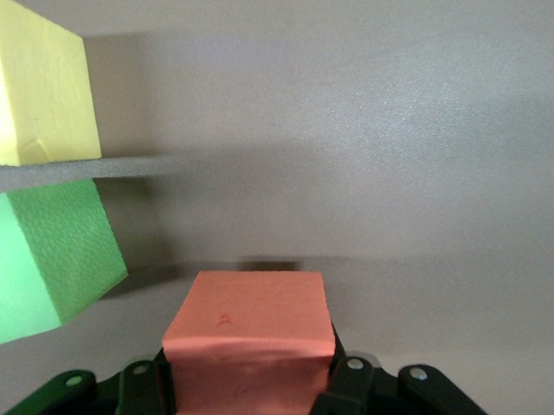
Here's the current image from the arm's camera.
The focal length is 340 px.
Give me the direct distance from the orange cube at pixel (249, 332) to the spot at (198, 14). (in cm) 15.8 centimeters
If I'm looking through this camera, how far away is the orange cube at pixel (249, 332) (cm)? 12.0 centimeters
which is deeper the spot at (382, 349) or the spot at (198, 14) The spot at (382, 349)
Give me the depth of the spot at (505, 328). (in cm) 19.9 centimeters
the spot at (152, 76) further from lens than the spot at (34, 204)
Write 1 for yes and 0 for no. 1
How far away from the viewer does the spot at (35, 57) sit (cm)? 14.1 centimeters
